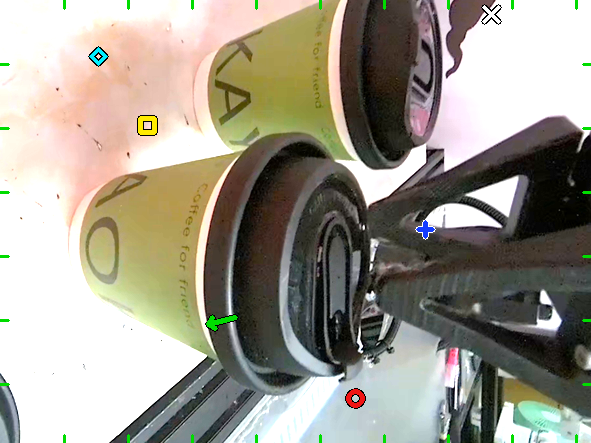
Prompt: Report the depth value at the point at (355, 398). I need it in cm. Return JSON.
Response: {"estimate_cm": 50.4}

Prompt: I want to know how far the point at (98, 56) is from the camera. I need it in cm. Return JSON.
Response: {"estimate_cm": 20.4}

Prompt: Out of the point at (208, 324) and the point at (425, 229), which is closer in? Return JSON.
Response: {"estimate": "point at (208, 324)"}

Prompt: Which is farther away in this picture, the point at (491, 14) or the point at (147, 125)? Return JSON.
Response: {"estimate": "point at (491, 14)"}

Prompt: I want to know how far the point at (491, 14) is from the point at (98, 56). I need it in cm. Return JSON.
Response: {"estimate_cm": 61.2}

